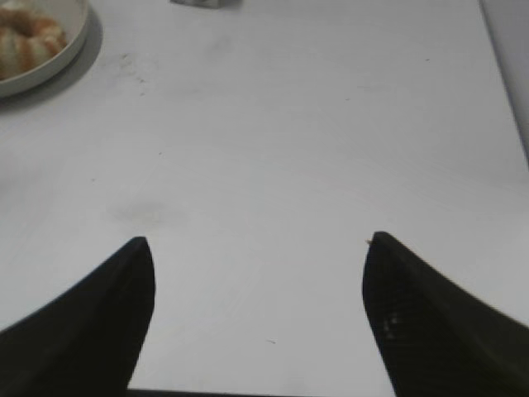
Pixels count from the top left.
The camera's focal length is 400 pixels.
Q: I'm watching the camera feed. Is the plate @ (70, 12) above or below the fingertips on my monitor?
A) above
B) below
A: A
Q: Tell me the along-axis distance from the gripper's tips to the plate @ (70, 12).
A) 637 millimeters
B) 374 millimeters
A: B
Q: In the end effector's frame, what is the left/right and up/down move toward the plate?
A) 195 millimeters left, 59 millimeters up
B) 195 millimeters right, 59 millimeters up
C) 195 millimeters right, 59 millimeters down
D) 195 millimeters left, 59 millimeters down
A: A
